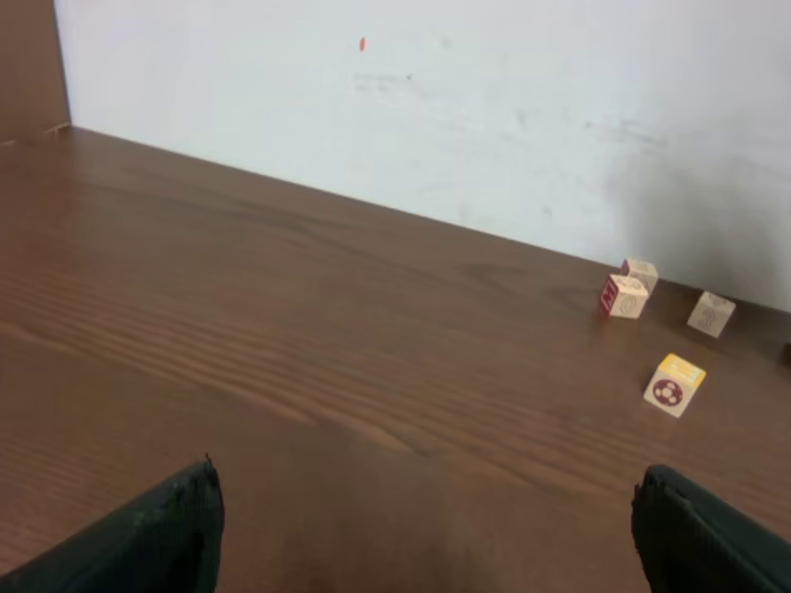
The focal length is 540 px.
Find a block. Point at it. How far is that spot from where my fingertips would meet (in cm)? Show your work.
Where the fingertips would meet: pixel (424, 492), depth ≈ 9.5 cm
Block: pixel (676, 382), depth ≈ 39.3 cm
Ahead = object depth − fingertip depth = 39.3 − 9.5 = 29.8 cm
Right of the fingertips ≈ 18.1 cm
Down from the fingertips ≈ 2.5 cm
Total distance = √(ahead² + right² + down²) = √(29.8² + 18.1² + 2.5²) = 35.0 cm
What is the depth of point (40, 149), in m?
0.588
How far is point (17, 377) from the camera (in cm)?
31.8
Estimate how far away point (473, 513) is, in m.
0.298
